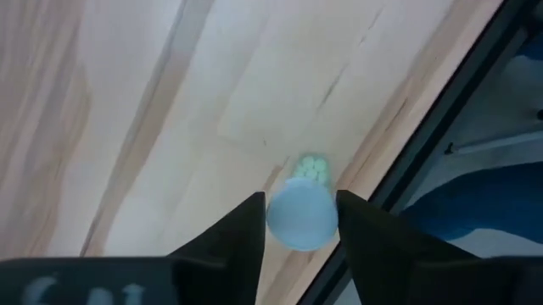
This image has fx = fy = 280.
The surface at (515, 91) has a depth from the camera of 15.4 centimeters.
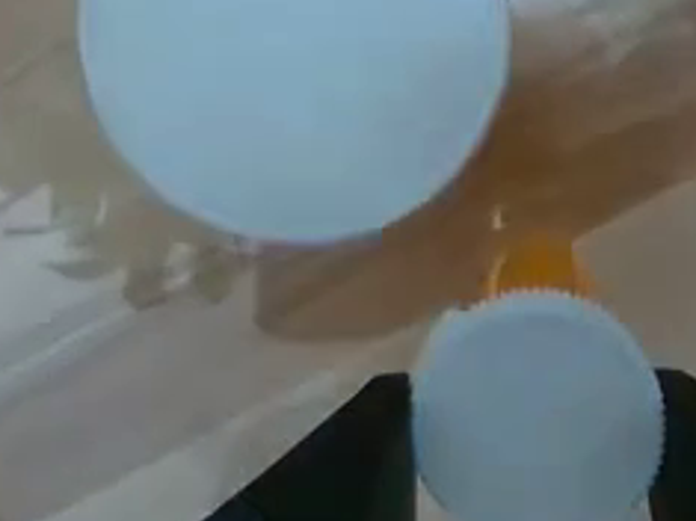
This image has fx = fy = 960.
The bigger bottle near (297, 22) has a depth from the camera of 9.9 centimeters.
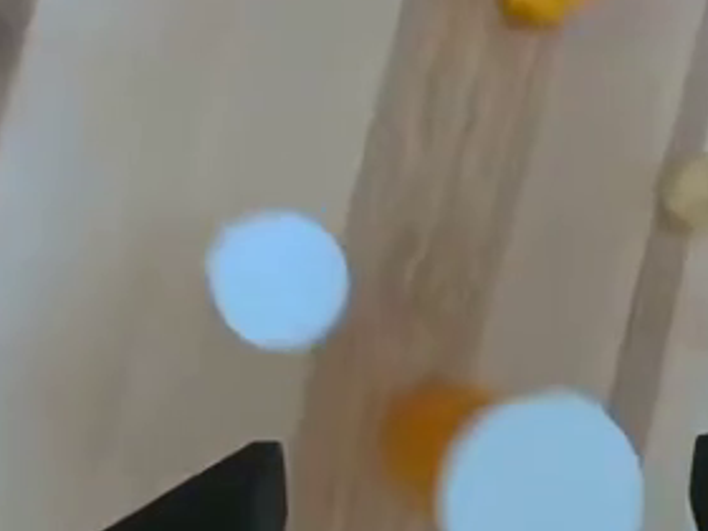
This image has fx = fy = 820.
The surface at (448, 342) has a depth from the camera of 23.2 centimeters.
